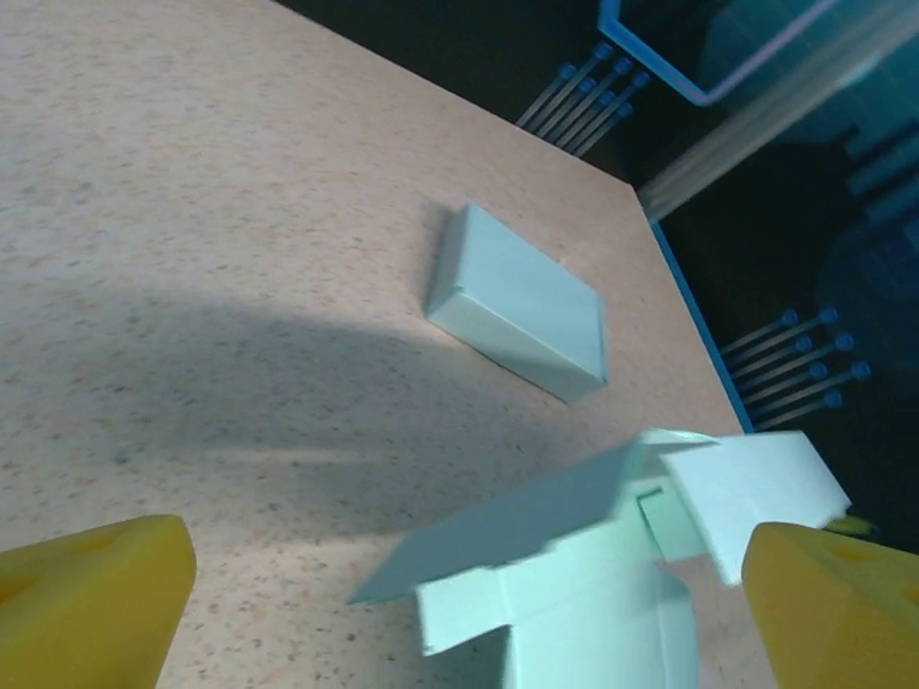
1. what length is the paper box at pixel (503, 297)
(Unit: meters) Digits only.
0.165
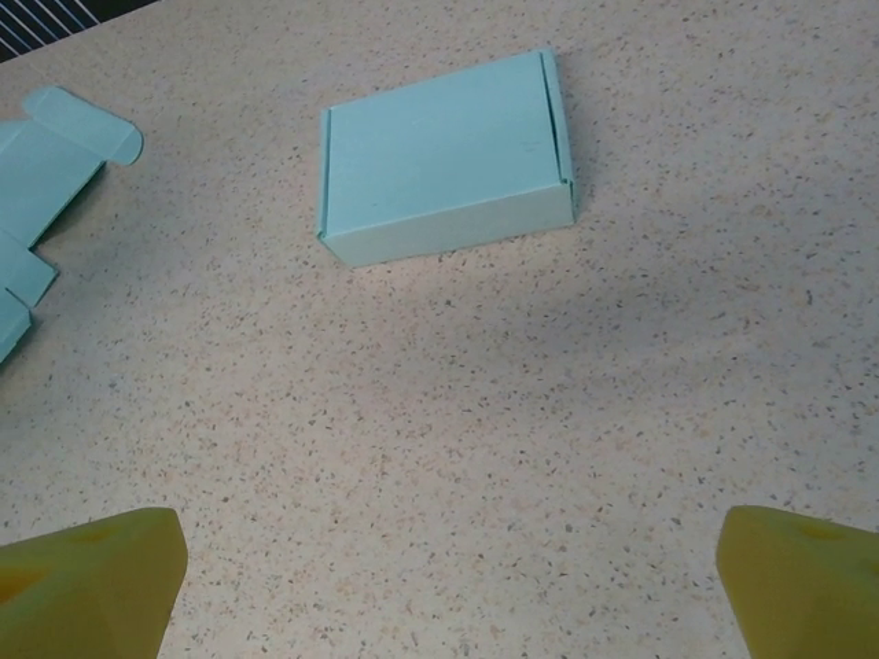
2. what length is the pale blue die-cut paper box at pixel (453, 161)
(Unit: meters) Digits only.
0.152
